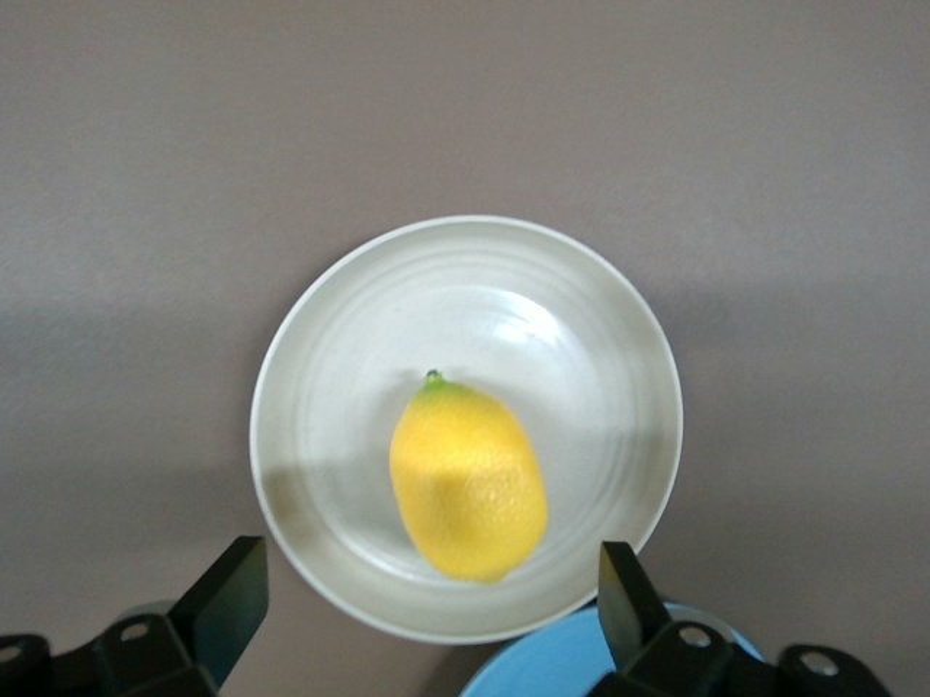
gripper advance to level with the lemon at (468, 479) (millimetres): 50
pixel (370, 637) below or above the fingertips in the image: below
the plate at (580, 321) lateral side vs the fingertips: right
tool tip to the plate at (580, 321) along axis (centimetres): 10.4
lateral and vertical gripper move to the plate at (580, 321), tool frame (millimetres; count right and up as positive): (62, 69)
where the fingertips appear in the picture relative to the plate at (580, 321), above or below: below
